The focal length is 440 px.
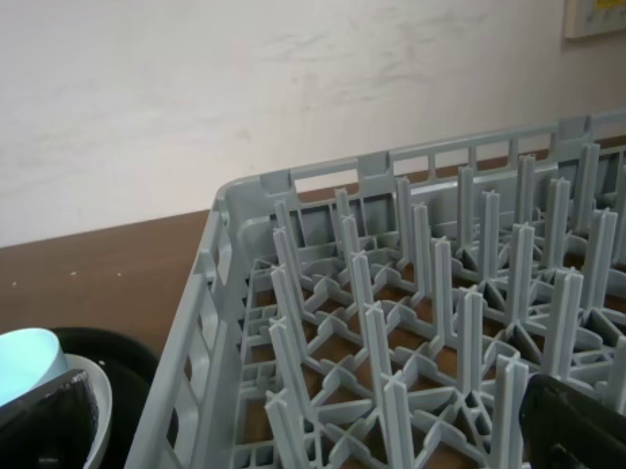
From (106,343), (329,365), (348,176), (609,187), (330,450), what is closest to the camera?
(330,450)

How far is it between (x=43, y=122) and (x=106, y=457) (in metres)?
0.465

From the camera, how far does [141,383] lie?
0.343 metres

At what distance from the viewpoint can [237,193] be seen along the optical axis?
421 millimetres

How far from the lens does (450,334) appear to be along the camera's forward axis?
316 mm

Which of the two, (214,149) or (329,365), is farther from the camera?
(214,149)

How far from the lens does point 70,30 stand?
20.58 inches

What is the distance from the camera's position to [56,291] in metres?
0.509

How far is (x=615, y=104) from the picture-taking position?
0.603 meters

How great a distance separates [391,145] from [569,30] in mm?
257

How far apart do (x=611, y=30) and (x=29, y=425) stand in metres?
0.700

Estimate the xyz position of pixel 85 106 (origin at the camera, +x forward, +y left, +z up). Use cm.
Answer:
(56.4, 29.8, 16.8)

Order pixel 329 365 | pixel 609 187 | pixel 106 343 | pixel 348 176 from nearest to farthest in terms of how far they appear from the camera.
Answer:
pixel 329 365, pixel 106 343, pixel 609 187, pixel 348 176

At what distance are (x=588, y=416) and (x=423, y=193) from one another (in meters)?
0.375

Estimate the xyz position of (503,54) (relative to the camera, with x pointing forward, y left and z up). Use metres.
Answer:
(0.563, -0.243, 0.230)

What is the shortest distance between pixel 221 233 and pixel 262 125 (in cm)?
26.8

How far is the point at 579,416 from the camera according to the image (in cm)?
7.4

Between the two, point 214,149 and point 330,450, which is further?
point 214,149

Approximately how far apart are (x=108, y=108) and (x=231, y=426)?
0.464 metres

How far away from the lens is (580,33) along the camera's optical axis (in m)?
0.551

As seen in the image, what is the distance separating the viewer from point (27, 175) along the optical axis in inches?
23.76

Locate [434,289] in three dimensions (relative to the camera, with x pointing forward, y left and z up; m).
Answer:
(0.303, -0.083, -0.038)

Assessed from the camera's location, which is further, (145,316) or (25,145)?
(25,145)
